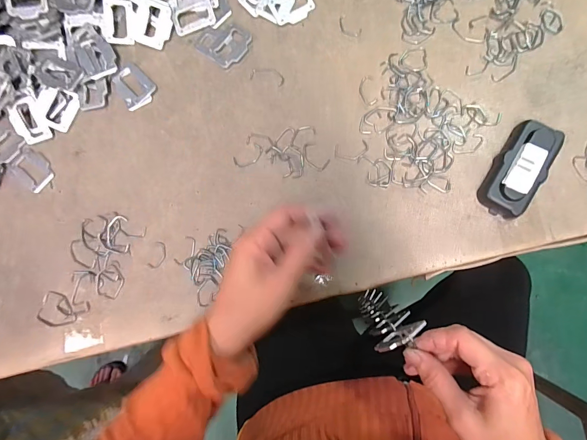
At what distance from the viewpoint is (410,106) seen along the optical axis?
0.38m

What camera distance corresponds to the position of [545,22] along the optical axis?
0.37 metres

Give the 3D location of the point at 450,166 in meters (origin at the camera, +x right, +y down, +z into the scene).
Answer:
(0.178, -0.060, 0.366)

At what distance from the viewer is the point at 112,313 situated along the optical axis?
40.6 centimetres

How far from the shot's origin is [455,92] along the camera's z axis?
0.38m

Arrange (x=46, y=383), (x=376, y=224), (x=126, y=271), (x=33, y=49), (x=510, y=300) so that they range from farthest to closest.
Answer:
(x=46, y=383)
(x=510, y=300)
(x=33, y=49)
(x=126, y=271)
(x=376, y=224)

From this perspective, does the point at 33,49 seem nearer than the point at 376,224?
No

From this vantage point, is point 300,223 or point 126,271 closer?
point 300,223

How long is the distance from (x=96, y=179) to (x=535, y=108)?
0.52 metres

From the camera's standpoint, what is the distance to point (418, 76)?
384 mm

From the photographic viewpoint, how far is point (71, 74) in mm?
448

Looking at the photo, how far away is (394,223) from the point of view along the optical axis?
369 mm

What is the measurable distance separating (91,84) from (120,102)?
40mm

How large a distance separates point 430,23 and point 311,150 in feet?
0.68

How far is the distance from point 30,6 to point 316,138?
403mm

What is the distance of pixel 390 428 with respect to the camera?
301 millimetres

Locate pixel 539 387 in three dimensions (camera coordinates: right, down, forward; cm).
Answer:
(67.2, 45.7, 85.0)

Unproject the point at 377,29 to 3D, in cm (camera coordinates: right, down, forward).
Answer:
(10.2, -22.8, 40.1)

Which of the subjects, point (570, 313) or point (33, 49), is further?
point (570, 313)

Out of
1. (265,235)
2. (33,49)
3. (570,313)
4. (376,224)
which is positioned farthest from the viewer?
(570,313)

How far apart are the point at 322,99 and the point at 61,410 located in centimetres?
72.8

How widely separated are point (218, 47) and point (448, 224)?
34.5 cm

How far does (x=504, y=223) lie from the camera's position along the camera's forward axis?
1.153 ft
